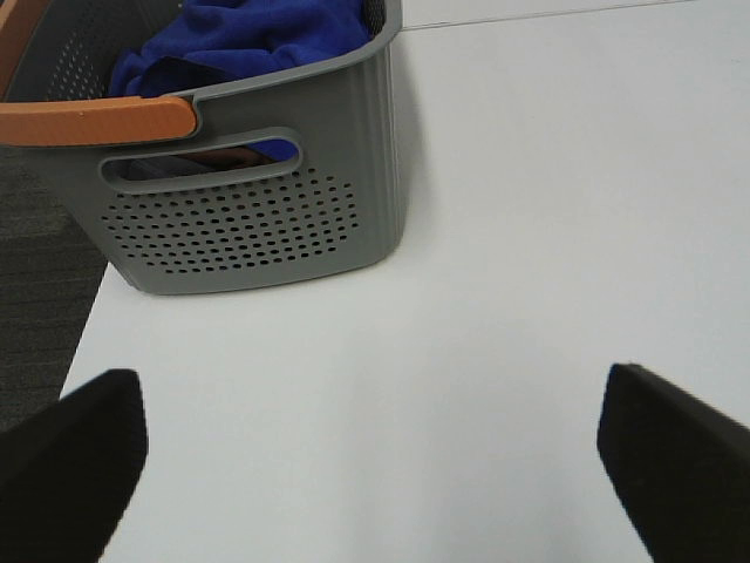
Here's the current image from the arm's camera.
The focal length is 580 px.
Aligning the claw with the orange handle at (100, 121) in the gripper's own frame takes 0.142 meters to the left and 0.029 meters up.
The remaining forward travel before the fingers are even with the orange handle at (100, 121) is 0.216 meters.
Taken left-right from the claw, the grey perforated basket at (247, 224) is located 0.081 meters to the left.
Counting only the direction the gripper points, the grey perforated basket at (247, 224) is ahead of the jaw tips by 0.276 meters.
